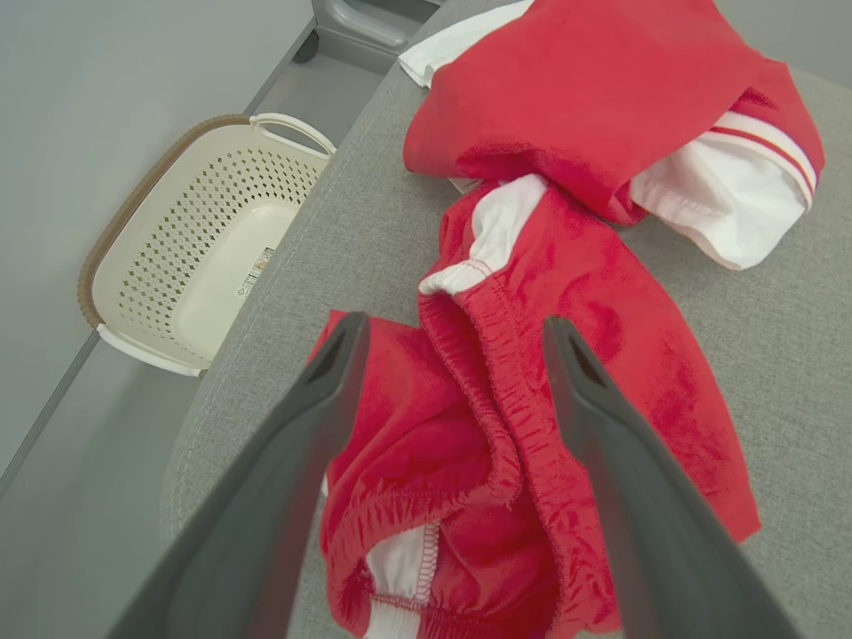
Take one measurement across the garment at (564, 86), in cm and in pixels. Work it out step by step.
Physical size: about 26.9 cm
Opposite edges: (422, 42), (822, 166)
Apparent size = sqrt((822 - 422)^2 + (166 - 42)^2) = 419 px
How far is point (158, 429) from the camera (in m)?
0.53
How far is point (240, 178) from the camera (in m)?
0.56
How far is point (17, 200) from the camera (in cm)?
36.0
